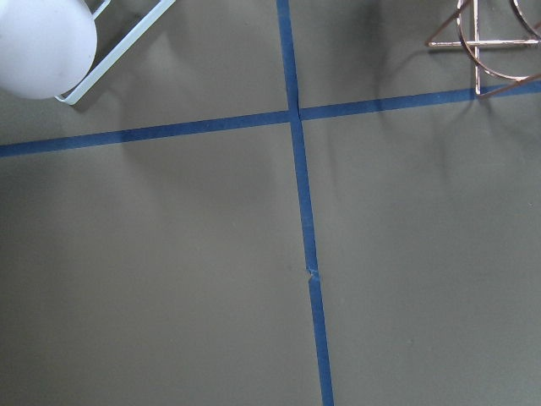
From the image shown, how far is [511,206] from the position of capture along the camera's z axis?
331 millimetres

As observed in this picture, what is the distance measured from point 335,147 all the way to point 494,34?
0.160 m

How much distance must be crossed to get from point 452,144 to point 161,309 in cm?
28.3

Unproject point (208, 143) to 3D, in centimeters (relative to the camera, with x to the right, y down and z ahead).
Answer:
(-5.2, -5.2, 32.9)

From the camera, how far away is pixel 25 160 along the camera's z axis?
1.087 feet

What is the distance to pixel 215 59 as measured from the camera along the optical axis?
325 millimetres

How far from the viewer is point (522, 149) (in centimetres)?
32.8

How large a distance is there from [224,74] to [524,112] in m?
0.252

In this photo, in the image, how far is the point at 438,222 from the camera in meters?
0.332

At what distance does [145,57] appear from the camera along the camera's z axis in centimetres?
32.5

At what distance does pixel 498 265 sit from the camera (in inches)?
13.14

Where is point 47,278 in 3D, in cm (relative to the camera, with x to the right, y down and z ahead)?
(-19.2, 6.3, 33.7)

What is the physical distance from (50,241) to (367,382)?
29.8 centimetres

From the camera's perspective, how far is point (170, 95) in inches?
12.88

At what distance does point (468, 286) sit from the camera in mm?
335

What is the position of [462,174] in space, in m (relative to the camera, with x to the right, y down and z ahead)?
(0.161, -0.026, 0.329)

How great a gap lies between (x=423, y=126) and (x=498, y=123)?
6.2 cm

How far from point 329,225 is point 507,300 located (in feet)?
0.545
